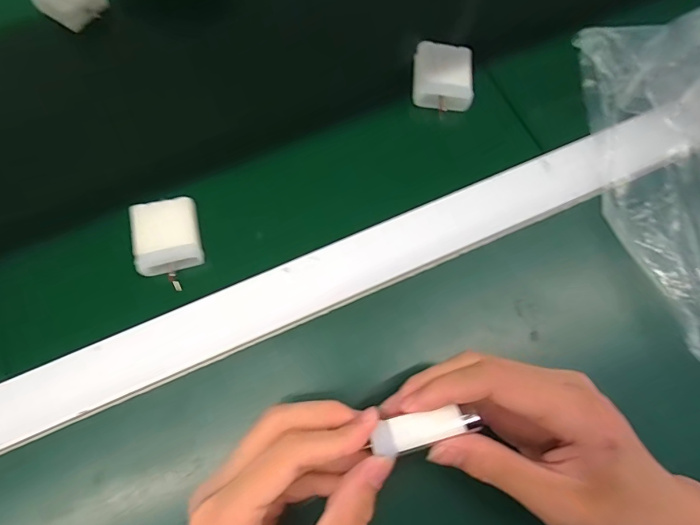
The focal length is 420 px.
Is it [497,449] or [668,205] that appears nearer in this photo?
[497,449]

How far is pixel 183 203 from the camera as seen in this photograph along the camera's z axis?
0.289m

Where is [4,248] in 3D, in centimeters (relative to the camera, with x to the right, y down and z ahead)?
(-95.1, -3.8, 109.3)

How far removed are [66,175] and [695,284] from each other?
140.9 cm

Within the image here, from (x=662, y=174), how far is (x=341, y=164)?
1.274ft

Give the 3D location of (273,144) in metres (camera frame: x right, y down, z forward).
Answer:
(-0.152, -0.229, 0.814)

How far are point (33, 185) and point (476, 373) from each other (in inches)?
53.60

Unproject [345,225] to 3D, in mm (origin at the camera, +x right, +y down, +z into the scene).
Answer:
(-10, -57, 647)

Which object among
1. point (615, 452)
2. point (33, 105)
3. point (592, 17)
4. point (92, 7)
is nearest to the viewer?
point (615, 452)

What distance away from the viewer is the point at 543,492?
0.676 ft

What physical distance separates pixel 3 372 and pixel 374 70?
46.75 inches

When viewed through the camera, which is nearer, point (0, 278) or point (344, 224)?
point (344, 224)

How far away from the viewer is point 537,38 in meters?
0.814

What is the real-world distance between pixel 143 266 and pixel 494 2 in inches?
31.36

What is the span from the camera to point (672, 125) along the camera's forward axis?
0.309 meters

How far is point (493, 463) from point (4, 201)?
53.78 inches

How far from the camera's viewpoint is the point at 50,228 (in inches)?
46.49

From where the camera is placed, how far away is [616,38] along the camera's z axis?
311 millimetres

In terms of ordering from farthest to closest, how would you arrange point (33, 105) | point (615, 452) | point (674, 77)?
point (33, 105) > point (674, 77) > point (615, 452)

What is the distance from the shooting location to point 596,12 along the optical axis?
29.70 inches

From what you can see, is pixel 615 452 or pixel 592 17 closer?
pixel 615 452

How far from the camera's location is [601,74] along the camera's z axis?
31.0cm

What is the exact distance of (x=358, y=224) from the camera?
640mm
